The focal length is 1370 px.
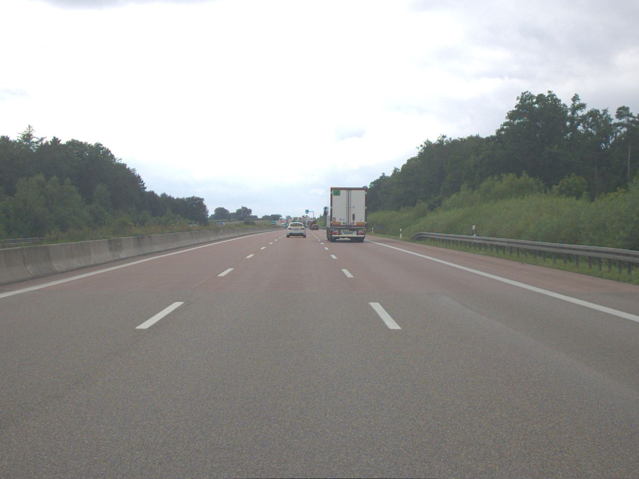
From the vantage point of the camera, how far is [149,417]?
1059 cm

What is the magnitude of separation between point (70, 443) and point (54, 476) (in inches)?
43.7

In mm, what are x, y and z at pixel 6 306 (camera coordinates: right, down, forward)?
(-5342, 1133, 23413)

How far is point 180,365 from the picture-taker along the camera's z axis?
14369 millimetres

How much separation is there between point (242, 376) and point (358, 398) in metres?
1.98

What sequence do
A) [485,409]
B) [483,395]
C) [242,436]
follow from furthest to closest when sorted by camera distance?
[483,395]
[485,409]
[242,436]

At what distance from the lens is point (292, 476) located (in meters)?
8.21

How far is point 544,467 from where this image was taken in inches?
334

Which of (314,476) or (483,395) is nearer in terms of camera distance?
(314,476)

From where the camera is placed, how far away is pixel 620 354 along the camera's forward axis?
1570 cm

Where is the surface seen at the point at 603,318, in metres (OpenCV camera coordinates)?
(4.45, 1.23, 21.39)

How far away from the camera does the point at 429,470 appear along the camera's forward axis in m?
8.44

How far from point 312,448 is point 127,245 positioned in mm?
42276

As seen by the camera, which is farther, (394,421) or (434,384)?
(434,384)

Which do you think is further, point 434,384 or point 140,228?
point 140,228

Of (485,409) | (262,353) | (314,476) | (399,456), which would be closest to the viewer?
(314,476)

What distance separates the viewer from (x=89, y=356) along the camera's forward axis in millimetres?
15230

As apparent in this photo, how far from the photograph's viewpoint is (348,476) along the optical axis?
812 cm

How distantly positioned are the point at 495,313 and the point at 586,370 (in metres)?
8.58

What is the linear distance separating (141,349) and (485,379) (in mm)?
4687

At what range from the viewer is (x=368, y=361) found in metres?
14.7

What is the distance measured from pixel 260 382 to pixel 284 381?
9.9 inches

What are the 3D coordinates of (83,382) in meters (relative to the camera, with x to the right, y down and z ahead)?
(-2.20, 1.33, 12.80)
